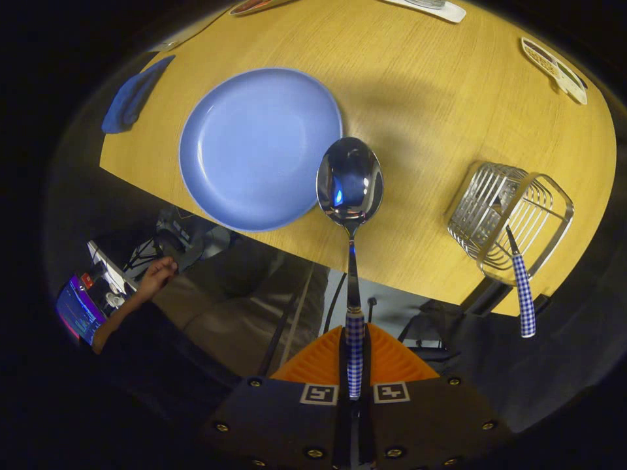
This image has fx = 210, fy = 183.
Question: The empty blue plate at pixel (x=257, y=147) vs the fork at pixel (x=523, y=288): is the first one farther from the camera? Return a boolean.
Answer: True

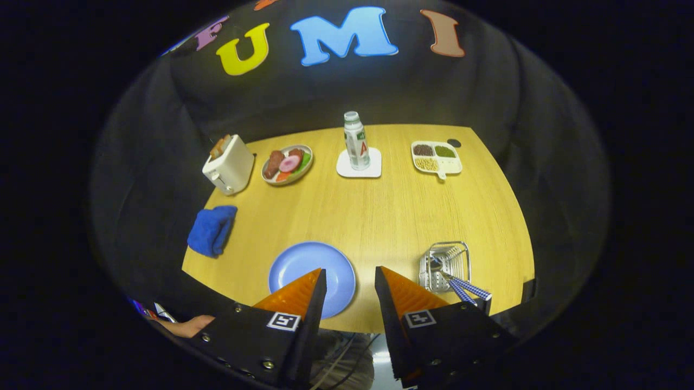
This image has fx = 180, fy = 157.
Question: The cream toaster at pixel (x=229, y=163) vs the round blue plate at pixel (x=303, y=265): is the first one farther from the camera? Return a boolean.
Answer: True

